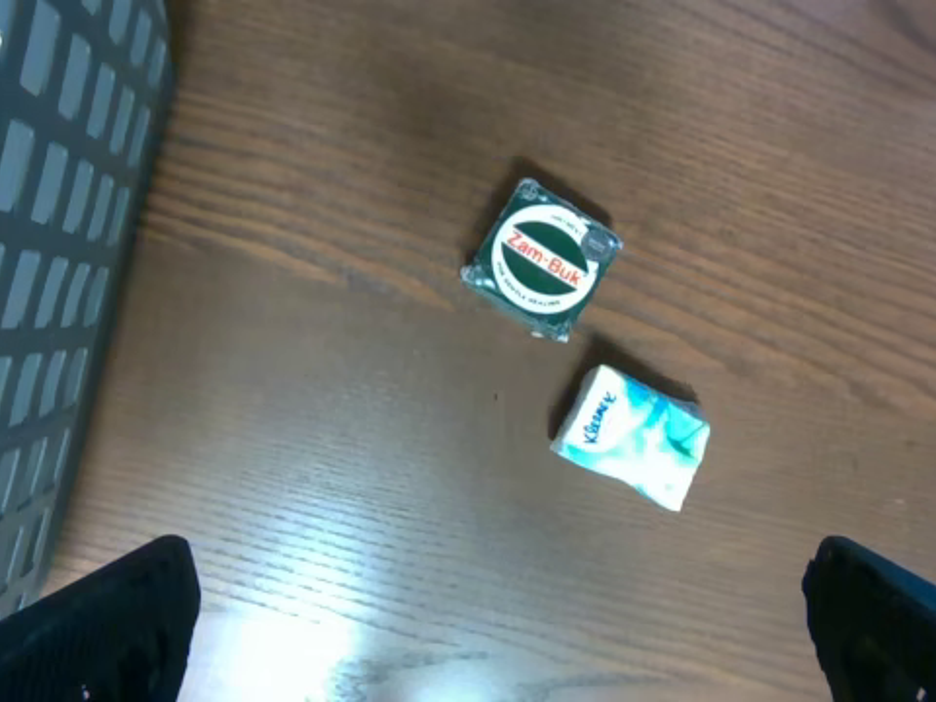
**Question:** relative position of the grey lattice basket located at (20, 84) wrt fingertips in gripper coords
A) left by 13.5 cm; down by 6.2 cm; forward by 12.2 cm
B) right by 13.5 cm; up by 6.2 cm; forward by 12.2 cm
C) left by 13.5 cm; up by 6.2 cm; forward by 12.2 cm
D) right by 13.5 cm; down by 6.2 cm; forward by 12.2 cm
**Answer:** C

